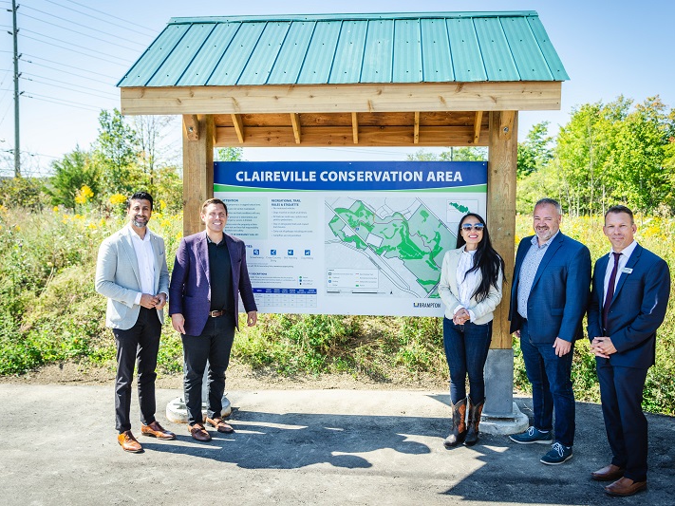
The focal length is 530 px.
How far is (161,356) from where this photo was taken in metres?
6.73

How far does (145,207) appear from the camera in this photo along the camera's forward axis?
14.3ft

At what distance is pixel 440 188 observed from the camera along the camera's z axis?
16.2 ft

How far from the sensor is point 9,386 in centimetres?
601

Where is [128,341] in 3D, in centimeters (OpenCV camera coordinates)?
(-168, 71, 426)

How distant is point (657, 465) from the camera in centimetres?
399

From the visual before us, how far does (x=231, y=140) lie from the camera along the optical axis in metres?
5.87

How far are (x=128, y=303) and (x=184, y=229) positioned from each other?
1071 millimetres

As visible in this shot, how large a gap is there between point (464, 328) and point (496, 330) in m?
0.52

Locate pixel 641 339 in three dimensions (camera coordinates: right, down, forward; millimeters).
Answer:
(2019, 574, 3466)

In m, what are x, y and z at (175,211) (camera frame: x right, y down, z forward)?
(-4.21, -1.08, 13.73)

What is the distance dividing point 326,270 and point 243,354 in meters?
2.28

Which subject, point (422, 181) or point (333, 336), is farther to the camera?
point (333, 336)

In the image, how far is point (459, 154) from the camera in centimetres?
3642

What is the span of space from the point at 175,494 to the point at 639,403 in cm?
322

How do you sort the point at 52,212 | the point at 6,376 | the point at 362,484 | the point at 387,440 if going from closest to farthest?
the point at 362,484 → the point at 387,440 → the point at 6,376 → the point at 52,212

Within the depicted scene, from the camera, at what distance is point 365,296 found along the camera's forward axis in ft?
16.7

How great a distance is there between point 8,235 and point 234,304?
249 inches

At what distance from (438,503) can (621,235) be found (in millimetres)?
2201

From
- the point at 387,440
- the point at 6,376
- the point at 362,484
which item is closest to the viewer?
the point at 362,484

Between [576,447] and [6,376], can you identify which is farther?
[6,376]

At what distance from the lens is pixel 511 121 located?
4.60 meters

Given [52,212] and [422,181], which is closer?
[422,181]
